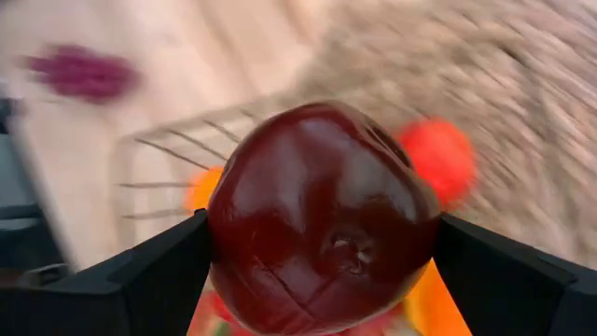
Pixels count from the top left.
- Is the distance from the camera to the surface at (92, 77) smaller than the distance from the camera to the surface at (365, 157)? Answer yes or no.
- no
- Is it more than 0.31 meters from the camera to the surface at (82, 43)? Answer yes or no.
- yes
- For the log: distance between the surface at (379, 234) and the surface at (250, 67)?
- about 0.312 meters
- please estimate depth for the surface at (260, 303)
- about 0.087 meters
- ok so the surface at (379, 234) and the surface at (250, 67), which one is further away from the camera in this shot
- the surface at (250, 67)
